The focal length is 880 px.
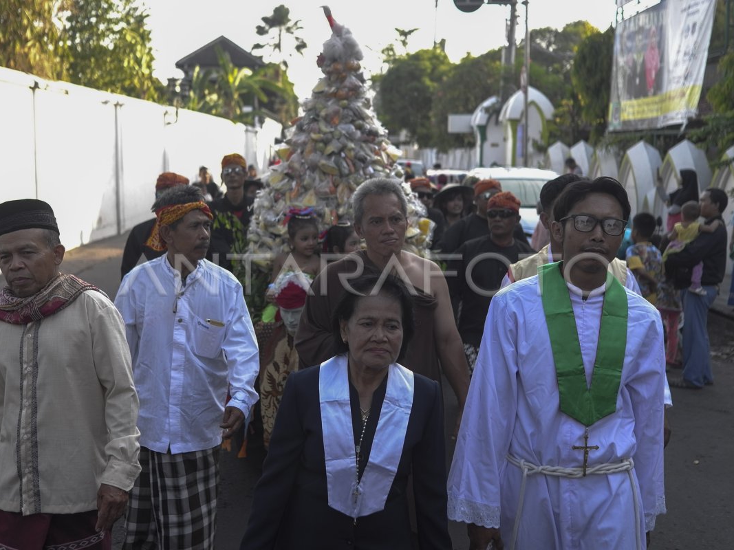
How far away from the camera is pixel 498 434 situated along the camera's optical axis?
294cm

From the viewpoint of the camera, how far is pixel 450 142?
5047cm

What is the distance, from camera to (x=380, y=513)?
2.78m

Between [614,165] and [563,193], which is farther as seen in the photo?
[614,165]

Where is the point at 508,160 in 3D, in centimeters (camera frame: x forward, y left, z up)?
(4066, -649, 527)

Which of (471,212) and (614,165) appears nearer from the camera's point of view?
(471,212)

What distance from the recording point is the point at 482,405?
2963 millimetres

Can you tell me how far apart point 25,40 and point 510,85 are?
2682 cm

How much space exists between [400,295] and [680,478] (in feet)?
12.9

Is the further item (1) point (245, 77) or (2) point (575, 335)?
(1) point (245, 77)

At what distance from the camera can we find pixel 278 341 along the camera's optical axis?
5710 millimetres

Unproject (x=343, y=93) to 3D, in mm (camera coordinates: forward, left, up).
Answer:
(6558, 174, 1346)

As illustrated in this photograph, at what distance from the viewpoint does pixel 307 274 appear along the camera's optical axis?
5785 millimetres

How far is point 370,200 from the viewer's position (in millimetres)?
4086

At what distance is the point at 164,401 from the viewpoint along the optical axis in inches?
150

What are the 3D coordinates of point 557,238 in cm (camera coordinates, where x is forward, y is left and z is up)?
(334, -72, 14)

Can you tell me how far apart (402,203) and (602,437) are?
162 cm

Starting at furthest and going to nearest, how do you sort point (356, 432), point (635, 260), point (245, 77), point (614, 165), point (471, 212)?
point (245, 77) → point (614, 165) → point (471, 212) → point (635, 260) → point (356, 432)

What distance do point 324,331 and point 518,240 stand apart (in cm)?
388

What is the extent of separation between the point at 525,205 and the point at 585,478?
1187 centimetres

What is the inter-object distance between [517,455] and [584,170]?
2289cm

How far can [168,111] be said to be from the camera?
25.6 m

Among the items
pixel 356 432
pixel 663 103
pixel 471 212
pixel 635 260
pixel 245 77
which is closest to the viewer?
pixel 356 432
